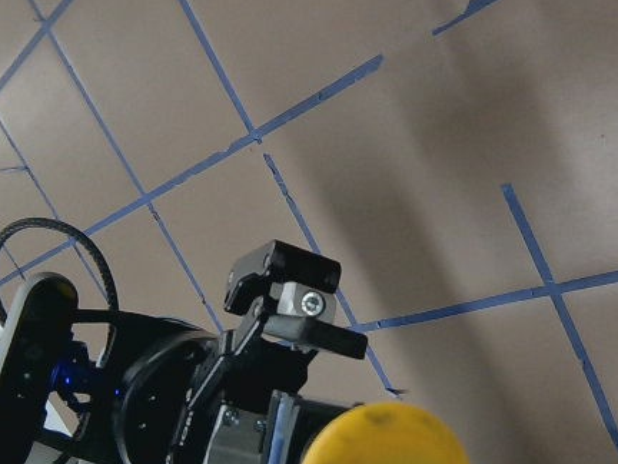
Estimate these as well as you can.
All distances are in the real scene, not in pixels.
Q1. need distance pixel (69, 348) to pixel (50, 281)
Tell me briefly.
A1. distance from pixel (69, 348) to pixel (50, 281) is roughly 3.1 cm

Q2. Please report the distance between the lens and pixel (386, 43). Tell me briefly.
A2. Along the camera's viewing axis, pixel (386, 43) is 55.9 cm out.

Q3. I need the actual distance from pixel (386, 43) to pixel (185, 291), not the on-screen one. Answer in a sentence.
A3. A string stretched from pixel (386, 43) to pixel (185, 291) would measure 48.8 cm.

Q4. distance camera pixel (50, 281)
Tell me briefly.
A4. Pixel (50, 281) has a depth from the camera of 28.7 cm.

Q5. Say the depth of pixel (9, 335). Tell me briefly.
A5. From the lens, pixel (9, 335) is about 28.2 cm away.

Q6. Pixel (501, 383) — depth? Tell me briefly.
A6. Pixel (501, 383) sits 64.0 cm from the camera.

Q7. What's the depth of pixel (185, 291) in this frame? Answer in a sentence.
A7. Relative to the camera, pixel (185, 291) sits at a depth of 91.4 cm.

Q8. What's the depth to pixel (69, 348)? Tell me briefly.
A8. Measured from the camera, pixel (69, 348) is 29.3 cm away.

